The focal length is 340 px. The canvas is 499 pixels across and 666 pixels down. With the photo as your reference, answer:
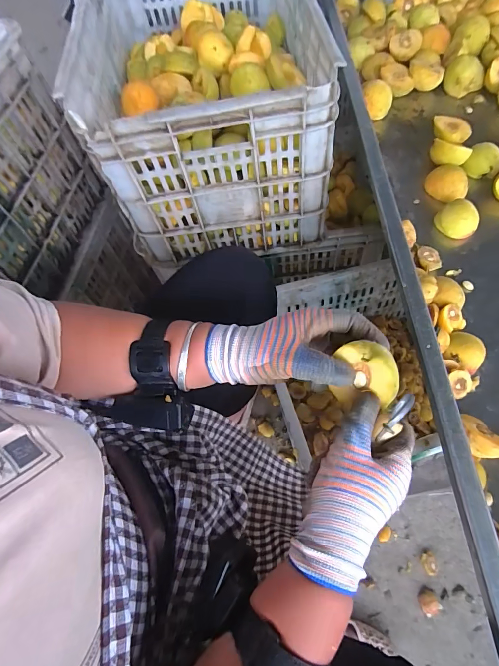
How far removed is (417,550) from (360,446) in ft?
1.902

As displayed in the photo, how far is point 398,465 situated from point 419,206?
45.1cm

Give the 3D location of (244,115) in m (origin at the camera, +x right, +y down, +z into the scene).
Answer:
(0.001, -0.267, 0.465)

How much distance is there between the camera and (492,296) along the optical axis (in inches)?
17.05

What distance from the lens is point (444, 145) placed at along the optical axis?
548 mm

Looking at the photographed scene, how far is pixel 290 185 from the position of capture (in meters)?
0.576

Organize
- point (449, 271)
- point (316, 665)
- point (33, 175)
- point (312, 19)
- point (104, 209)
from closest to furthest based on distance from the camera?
point (316, 665) < point (449, 271) < point (312, 19) < point (33, 175) < point (104, 209)

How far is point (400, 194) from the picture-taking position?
0.552 meters

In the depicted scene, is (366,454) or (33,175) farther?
(33,175)

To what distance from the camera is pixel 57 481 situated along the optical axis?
0.198 metres

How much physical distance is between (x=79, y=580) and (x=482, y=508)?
0.313 m

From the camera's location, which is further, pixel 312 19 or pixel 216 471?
pixel 312 19

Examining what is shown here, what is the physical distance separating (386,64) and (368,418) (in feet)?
2.428

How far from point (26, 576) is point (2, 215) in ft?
1.884

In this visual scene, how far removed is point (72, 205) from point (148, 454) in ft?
1.887

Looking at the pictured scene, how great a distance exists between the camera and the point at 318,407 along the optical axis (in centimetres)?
61.3

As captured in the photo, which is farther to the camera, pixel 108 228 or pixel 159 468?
pixel 108 228

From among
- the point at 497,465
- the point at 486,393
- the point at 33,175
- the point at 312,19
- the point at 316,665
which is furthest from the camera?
the point at 33,175

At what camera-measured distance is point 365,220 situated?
0.767m

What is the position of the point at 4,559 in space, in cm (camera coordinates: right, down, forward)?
(-11.1, 10.7, 16.3)

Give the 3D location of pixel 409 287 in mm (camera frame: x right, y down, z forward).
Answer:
(197, -50, 396)

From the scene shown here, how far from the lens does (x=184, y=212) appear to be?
1.978 ft

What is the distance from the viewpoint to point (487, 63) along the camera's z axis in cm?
67.8
